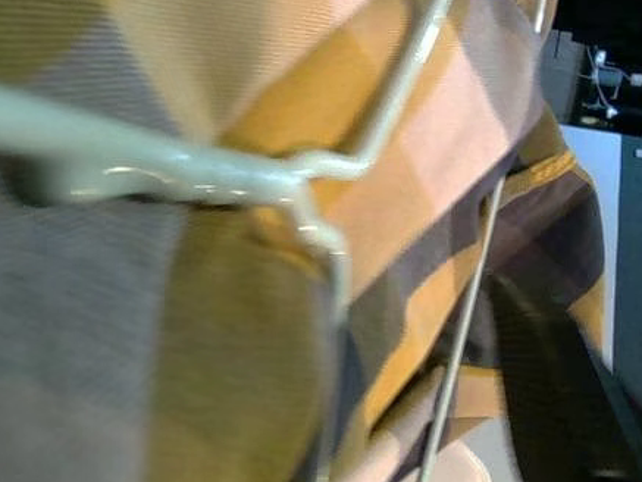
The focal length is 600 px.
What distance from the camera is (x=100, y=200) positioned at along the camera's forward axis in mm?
63

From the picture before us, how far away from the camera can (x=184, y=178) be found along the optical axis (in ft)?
0.226

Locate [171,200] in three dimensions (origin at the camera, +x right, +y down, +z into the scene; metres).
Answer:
(-0.017, -0.005, 0.069)

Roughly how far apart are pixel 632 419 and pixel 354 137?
58 mm

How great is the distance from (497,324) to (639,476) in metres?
0.036

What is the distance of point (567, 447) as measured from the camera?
78mm

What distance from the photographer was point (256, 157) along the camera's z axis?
0.080 meters

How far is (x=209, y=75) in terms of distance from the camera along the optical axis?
0.075 metres

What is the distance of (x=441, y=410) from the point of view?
0.650ft

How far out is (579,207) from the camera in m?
0.260

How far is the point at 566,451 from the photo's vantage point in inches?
3.08

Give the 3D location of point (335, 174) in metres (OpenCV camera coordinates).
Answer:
(0.002, -0.011, 0.096)

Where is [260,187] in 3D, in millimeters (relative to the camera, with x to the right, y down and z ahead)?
(-8, -7, 79)

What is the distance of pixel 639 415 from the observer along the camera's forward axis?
0.255ft
